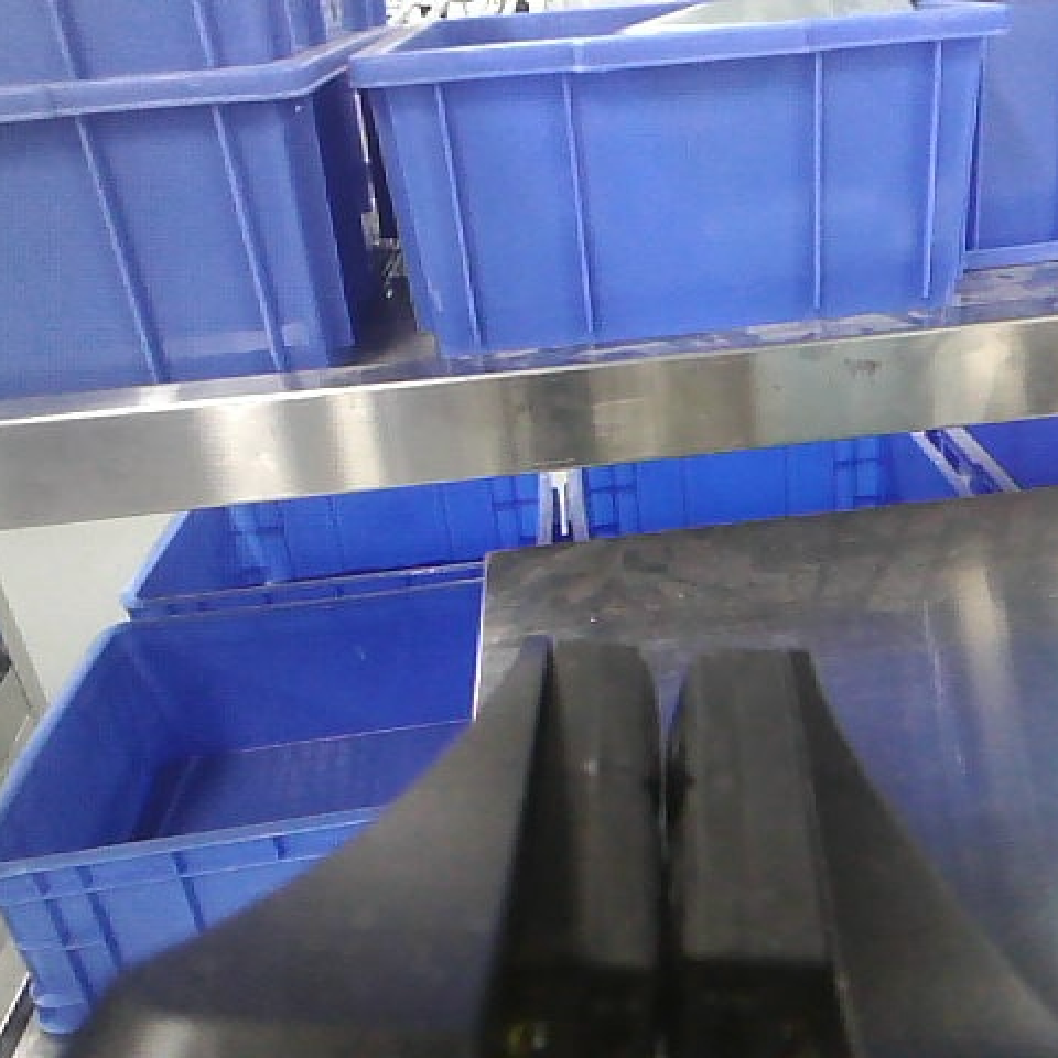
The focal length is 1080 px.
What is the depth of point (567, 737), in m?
0.102
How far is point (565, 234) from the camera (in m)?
0.607
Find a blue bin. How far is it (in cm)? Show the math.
Location: (605, 186)
Endpoints: (393, 194), (970, 139)
Apparent span = √((970 − 393)² + (194 − 139)²) = 580 px
Physical span ≈ 32.5 cm
Distance from the camera = focal length × physical span ÷ apparent span = 1080 × 32.5 ÷ 580 = 60.5 cm
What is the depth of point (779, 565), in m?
0.574
